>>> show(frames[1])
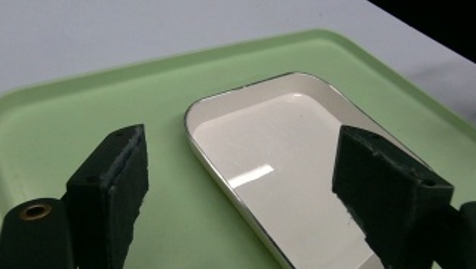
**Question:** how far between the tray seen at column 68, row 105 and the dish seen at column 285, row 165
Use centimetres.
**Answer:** 15.9

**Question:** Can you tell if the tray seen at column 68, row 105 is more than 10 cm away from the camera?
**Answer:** Yes.

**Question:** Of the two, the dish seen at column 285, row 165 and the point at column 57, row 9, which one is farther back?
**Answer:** point at column 57, row 9

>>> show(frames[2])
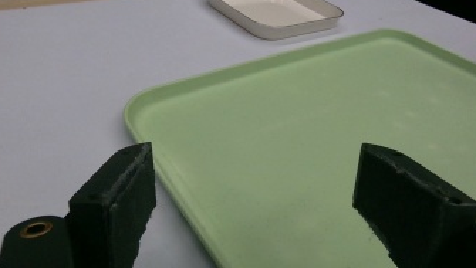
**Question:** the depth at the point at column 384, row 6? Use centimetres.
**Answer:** 52.9

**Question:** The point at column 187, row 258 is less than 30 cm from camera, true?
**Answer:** Yes.

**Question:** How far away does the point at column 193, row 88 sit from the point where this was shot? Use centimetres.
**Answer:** 26.5

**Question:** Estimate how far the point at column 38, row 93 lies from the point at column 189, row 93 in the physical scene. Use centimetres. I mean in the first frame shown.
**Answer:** 11.0

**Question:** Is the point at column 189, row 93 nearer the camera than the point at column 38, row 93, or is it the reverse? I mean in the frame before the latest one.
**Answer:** point at column 38, row 93

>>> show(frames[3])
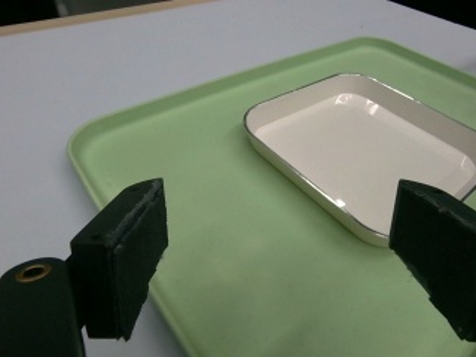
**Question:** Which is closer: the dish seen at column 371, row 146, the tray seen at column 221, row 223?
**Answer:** tray

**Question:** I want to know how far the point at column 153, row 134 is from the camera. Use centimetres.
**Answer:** 25.7

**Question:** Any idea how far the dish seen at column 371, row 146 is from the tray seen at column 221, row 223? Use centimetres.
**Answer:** 14.2

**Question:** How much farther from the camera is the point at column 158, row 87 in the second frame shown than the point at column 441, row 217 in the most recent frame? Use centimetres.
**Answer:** 17.2

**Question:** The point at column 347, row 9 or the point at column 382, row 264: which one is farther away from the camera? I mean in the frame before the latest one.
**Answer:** point at column 347, row 9

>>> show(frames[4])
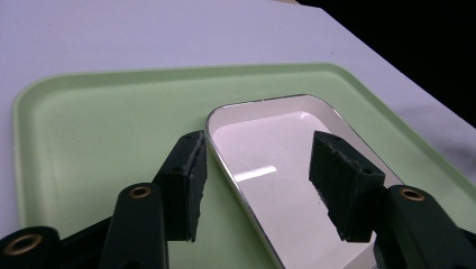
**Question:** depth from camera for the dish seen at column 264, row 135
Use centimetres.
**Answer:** 22.6

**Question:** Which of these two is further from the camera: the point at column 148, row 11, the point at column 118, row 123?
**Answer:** point at column 148, row 11

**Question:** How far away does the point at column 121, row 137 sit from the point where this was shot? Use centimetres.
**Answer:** 17.6

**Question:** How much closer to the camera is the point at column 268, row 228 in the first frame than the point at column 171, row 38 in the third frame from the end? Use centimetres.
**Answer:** 14.9

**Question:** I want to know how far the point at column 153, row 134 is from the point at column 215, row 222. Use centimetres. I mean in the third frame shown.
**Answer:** 9.9

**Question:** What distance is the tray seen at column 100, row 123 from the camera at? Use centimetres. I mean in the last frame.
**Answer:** 17.8

